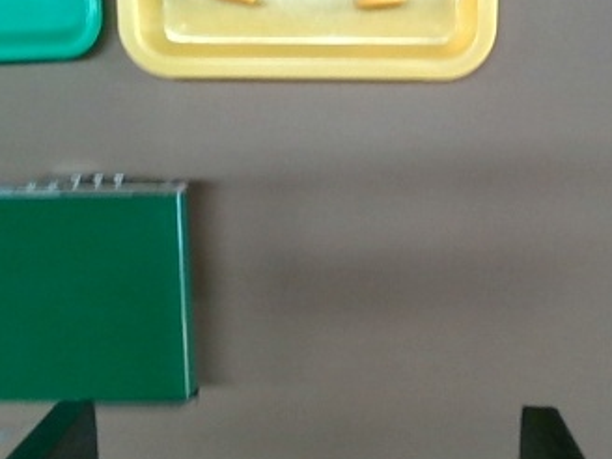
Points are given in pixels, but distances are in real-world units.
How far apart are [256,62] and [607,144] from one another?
10.55 inches

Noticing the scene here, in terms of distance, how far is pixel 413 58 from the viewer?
501 millimetres

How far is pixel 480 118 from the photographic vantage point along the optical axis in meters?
0.528

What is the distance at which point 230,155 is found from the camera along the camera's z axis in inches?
21.66

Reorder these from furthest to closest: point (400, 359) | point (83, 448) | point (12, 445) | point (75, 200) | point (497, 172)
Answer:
1. point (12, 445)
2. point (400, 359)
3. point (497, 172)
4. point (75, 200)
5. point (83, 448)

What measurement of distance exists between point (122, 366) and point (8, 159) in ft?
0.599

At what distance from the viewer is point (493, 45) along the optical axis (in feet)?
1.683

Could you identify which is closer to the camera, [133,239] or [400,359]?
[133,239]

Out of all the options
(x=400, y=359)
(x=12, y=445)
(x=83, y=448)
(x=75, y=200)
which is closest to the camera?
(x=83, y=448)

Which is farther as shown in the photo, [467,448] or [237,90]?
[467,448]

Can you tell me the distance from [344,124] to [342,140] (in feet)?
0.042

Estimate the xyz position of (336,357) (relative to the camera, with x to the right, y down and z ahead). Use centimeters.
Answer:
(2.6, 10.0, 58.5)

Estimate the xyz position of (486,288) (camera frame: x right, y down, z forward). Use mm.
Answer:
(141, 45, 561)

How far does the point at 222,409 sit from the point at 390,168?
0.781ft

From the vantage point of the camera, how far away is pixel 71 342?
1.720 ft

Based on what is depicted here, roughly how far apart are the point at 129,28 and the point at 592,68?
0.336 m

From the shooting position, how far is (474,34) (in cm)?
48.9

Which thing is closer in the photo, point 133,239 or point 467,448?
point 133,239

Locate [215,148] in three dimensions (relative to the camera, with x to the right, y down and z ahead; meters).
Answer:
(-0.067, -0.062, 0.550)

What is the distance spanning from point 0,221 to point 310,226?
0.216 m

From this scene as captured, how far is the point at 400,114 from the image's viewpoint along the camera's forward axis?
532 mm

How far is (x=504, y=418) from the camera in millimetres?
587

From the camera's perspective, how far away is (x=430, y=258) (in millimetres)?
558
